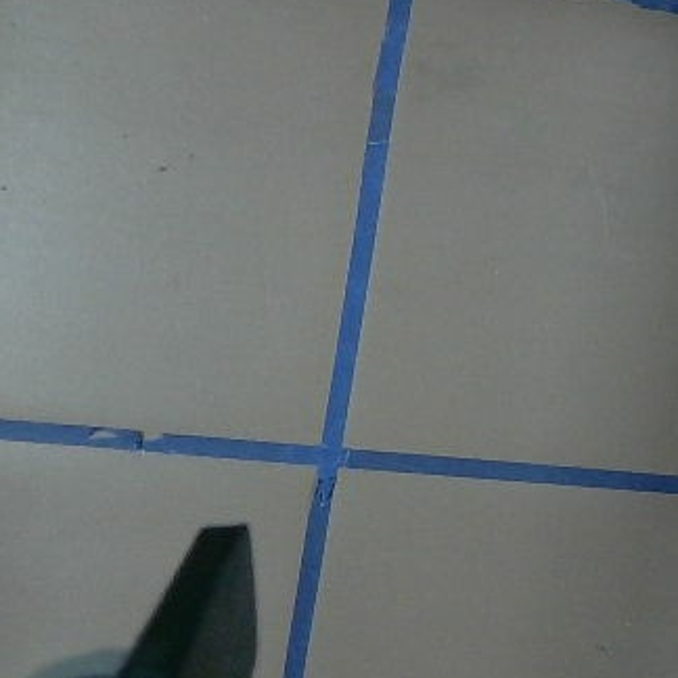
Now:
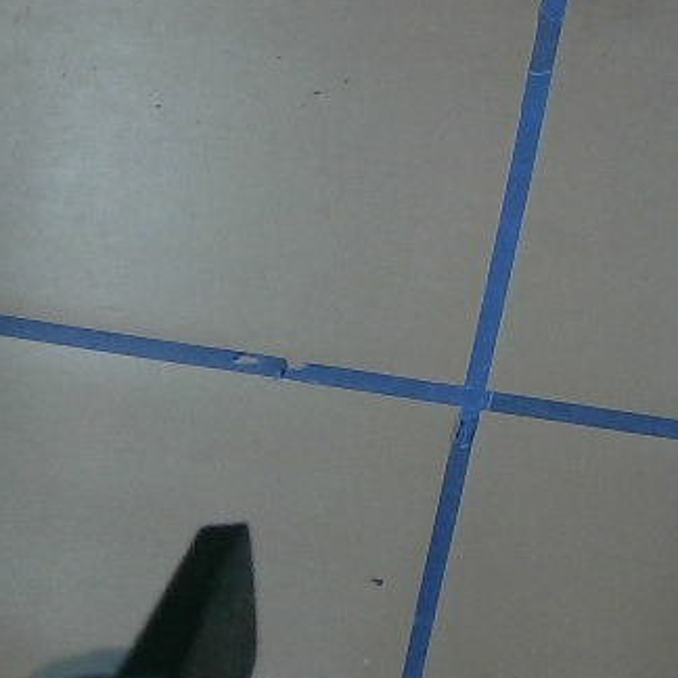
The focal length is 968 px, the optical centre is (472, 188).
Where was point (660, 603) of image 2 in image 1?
[521, 644]
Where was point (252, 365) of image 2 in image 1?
[107, 439]
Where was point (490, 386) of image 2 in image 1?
[346, 443]
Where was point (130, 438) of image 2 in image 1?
out of view
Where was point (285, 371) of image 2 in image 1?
[141, 443]
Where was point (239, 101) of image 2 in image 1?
[85, 180]
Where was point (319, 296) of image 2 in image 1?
[172, 366]
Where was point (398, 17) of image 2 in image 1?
[239, 95]
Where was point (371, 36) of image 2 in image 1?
[214, 113]
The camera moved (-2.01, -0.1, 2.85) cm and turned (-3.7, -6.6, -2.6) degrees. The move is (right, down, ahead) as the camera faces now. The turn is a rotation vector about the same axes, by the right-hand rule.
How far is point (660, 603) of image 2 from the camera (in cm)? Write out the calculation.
Match in image 1: (521, 644)
Lens distortion: small
Without the rotation = (521, 644) rotated by (3.7, 6.6, 2.6) degrees = (612, 579)
Shift in x = 612 - 660 = -48 px
Pixels from centre = 612 - 472 = 140 px
Depth = (focal length · move right - pixels from centre · move ahead) / shift = (968 · (-2.01) - 140 · 2.85) / (-48) = (-1945.68 - 399) / (-48) = -2344.68 / (-48) = 48.8 cm
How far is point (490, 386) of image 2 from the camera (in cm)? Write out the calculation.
Match in image 1: (346, 443)
Lens distortion: small
Without the rotation = (346, 443) rotated by (3.7, 6.6, 2.6) degrees = (449, 372)
Shift in x = 449 - 490 = -41 px
Pixels from centre = 449 - 472 = -23 px
Depth = (focal length · move right - pixels from centre · move ahead) / shift = (968 · (-2.01) - (-23) · 2.85) / (-41) = (-1945.68 - (-65.55)) / (-41) = -1880.13 / (-41) = 45.9 cm
